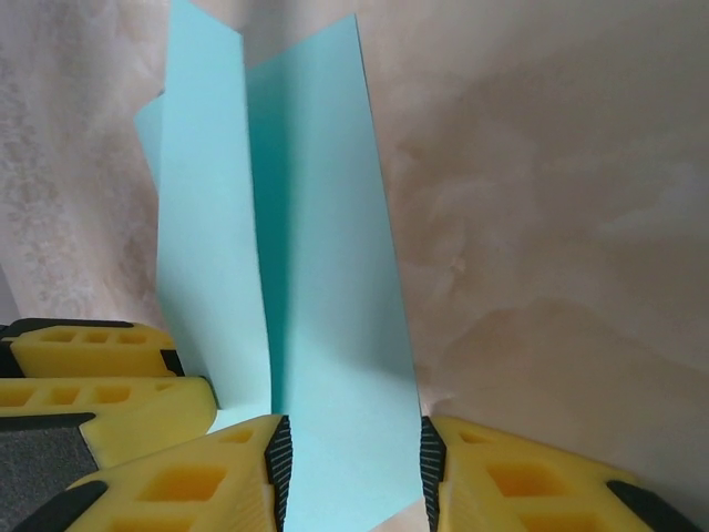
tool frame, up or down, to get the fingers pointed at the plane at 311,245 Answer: up
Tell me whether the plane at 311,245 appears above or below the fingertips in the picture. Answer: above
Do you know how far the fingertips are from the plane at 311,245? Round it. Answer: around 0.04 m
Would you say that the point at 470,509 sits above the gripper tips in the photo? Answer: no
